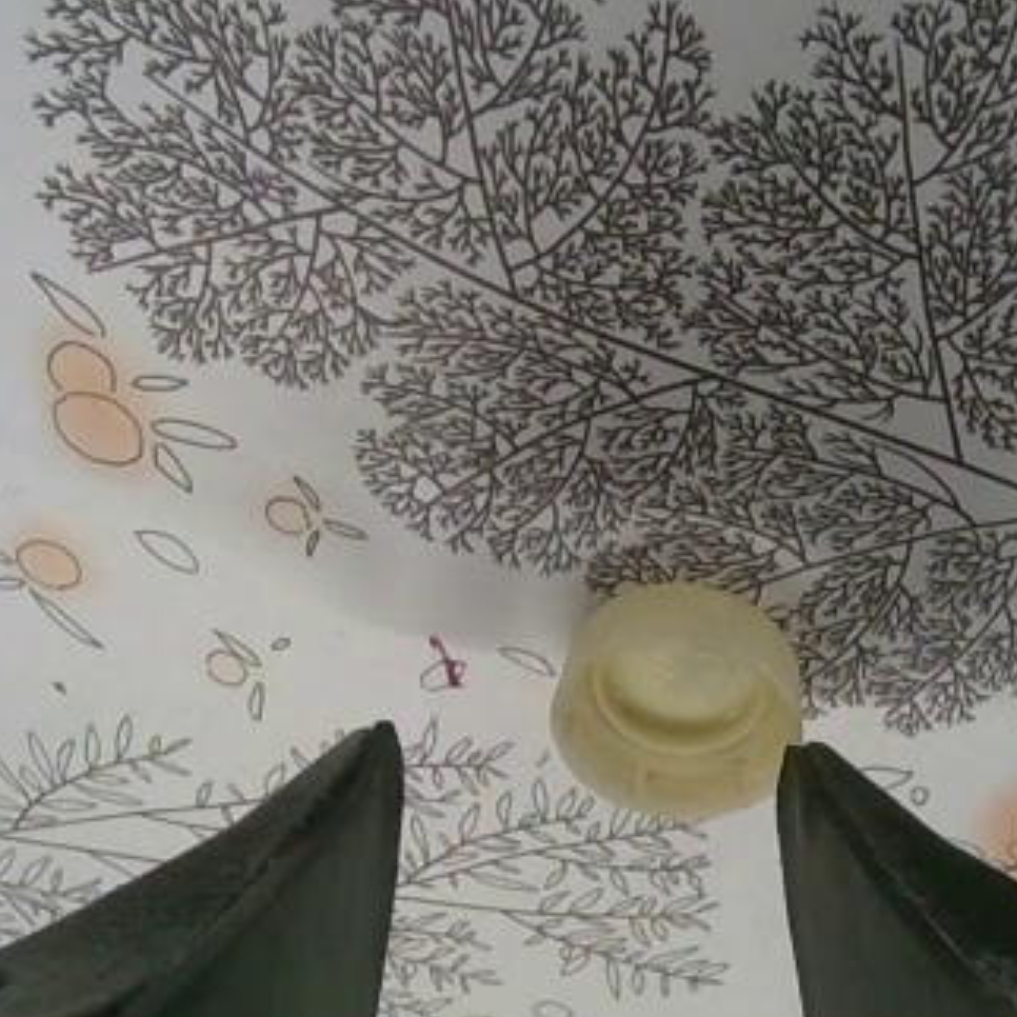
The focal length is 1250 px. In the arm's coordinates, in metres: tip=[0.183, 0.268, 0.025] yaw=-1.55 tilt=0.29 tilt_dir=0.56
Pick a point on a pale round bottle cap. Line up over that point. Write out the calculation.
Pale round bottle cap: at (677, 693)
Where the gripper would land: (596, 727)
Offset right in the picture ≈ 0.009 m
Offset up in the picture ≈ 0.004 m
Picture right, in the arm's axes = (cos(yaw), sin(yaw)) = (cos(-1.55), sin(-1.55)) = (0.021, -1.000)
Picture up, in the arm's axes = (-sin(yaw), cos(yaw)) = (1.000, 0.021)
Move = offset right × picture right + offset up × picture up = 0.009 × (0.021, -1.000) + 0.004 × (1.000, 0.021) = (0.004, -0.009) m
New position = tip + move = (0.183, 0.268) + (0.004, -0.009) = (0.187, 0.259) m
Distance to move = √(0.004² + (-0.009)²) = 0.010 m
Lined up before moving (within 0.02 m)? 0.010 < 0.02, so yes
